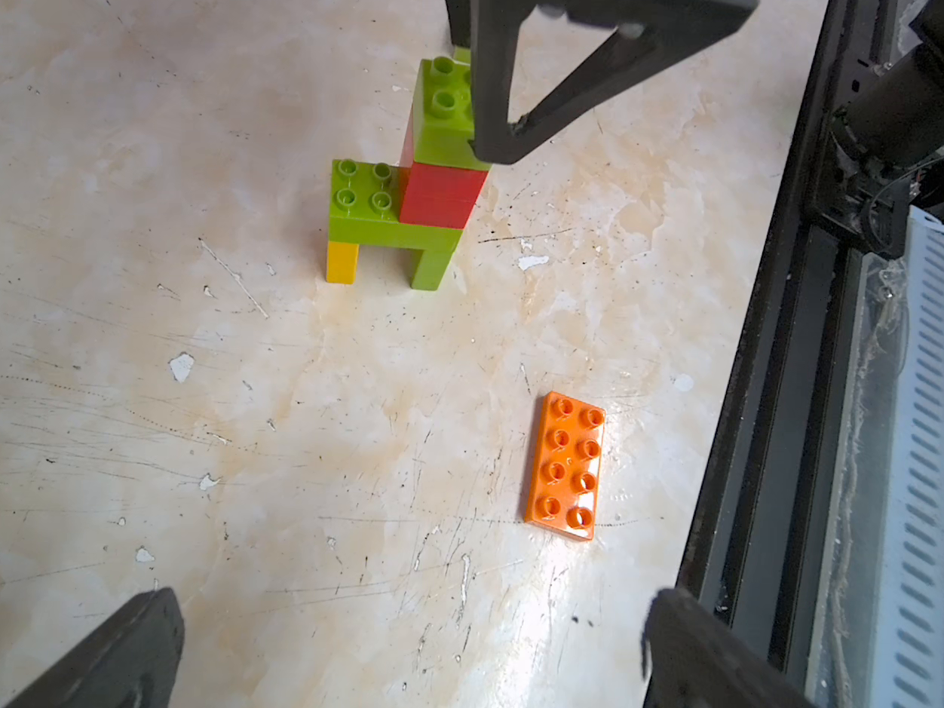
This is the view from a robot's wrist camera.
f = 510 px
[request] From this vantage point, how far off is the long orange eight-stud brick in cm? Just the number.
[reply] 25.2
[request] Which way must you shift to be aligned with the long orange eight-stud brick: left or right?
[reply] right
